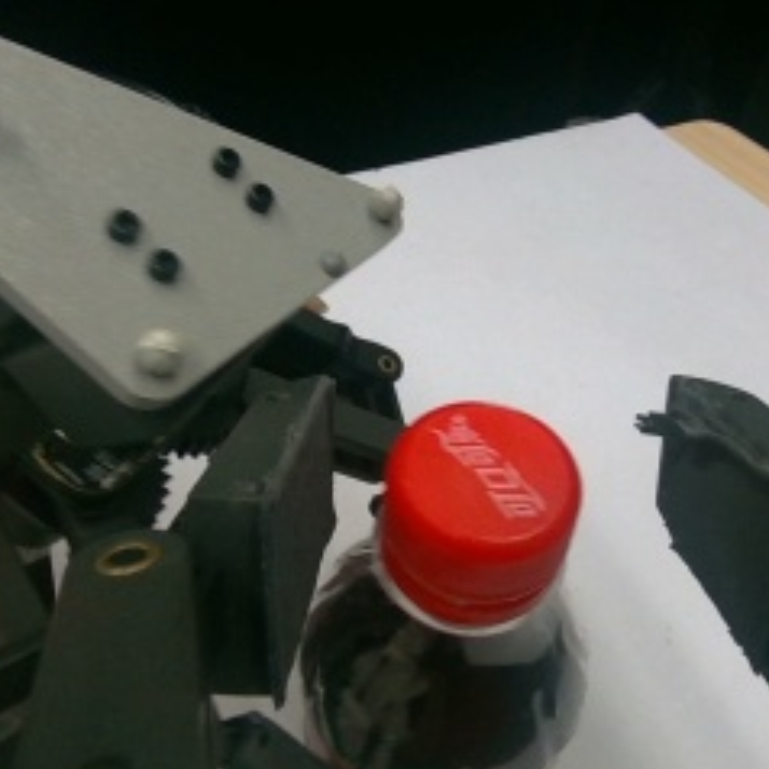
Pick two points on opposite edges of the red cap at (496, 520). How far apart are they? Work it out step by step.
Actual size ~ 2.4 cm
Opposite edges: (384, 508), (574, 529)
Size in pixels = sqrt((574 - 384)**2 + (529 - 508)**2) = 191 px
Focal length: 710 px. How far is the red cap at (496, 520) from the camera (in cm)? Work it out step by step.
Distance from the camera = focal length * actual size / size in pixels = 710 * 2.4 / 191 = 8.9 cm
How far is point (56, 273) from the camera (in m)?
0.074
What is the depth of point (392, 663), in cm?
10.8
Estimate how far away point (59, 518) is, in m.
0.110
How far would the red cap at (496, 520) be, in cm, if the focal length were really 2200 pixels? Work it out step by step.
Distance from the camera = focal length * actual size / size in pixels = 2200 * 2.4 / 191 = 27.6 cm
